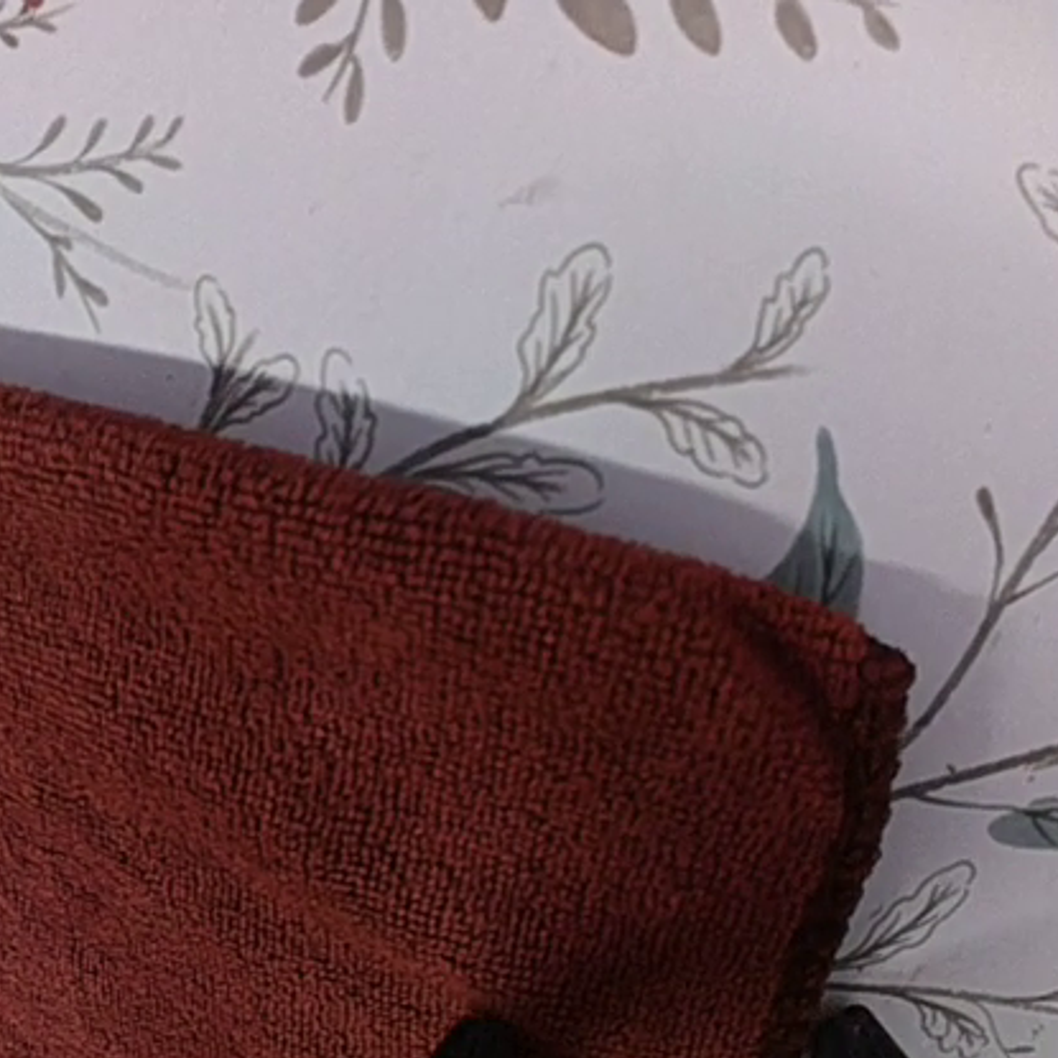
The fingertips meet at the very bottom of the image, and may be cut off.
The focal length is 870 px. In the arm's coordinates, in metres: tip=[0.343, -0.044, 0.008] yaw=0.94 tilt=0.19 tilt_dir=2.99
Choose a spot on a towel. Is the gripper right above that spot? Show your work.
Towel: at (256, 766)
Spot straight below the gripper: (661, 1051)
Gap right in the image: about -0.042 m
Gap up in the image: about 0.037 m
Image right, in the arm's axes = (cos(yaw), sin(yaw)) = (cos(0.94), sin(0.94)) = (0.590, 0.808)
Image up, in the arm's axes = (-sin(yaw), cos(yaw)) = (-0.808, 0.590)
Move = gap right * image right + gap up * image up = -0.042 * (0.590, 0.808) + 0.037 * (-0.808, 0.590) = (-0.055, -0.012) m
Goal = tip + move = (0.343, -0.044) + (-0.055, -0.012) = (0.288, -0.056) m
Length of the move = sqrt((-0.055)^2 + (-0.012)^2) = 0.056 m
Lined up (within 0.02 m)? 0.056 >= 0.02, so no
